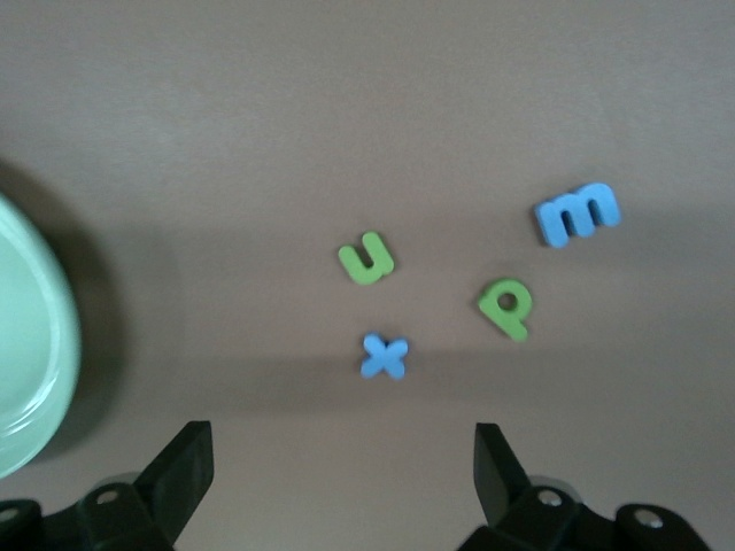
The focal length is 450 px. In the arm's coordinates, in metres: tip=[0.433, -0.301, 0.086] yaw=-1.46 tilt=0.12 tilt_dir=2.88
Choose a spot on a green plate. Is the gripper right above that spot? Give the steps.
Green plate: at (39, 320)
Where the gripper would land: (359, 359)
Error right in the image ≈ -0.181 m
Error up in the image ≈ 0.025 m
Image right, in the arm's axes = (cos(yaw), sin(yaw)) = (cos(-1.46), sin(-1.46)) = (0.111, -0.994)
Image up, in the arm's axes = (-sin(yaw), cos(yaw)) = (0.994, 0.111)
Move = error right * image right + error up * image up = -0.181 * (0.111, -0.994) + 0.025 * (0.994, 0.111) = (0.005, 0.183) m
Target = tip + move = (0.433, -0.301) + (0.005, 0.183) = (0.438, -0.118) m
Length of the move = sqrt(0.005^2 + 0.183^2) = 0.183 m
Lined up (within 0.02 m)? 0.183 >= 0.02, so no
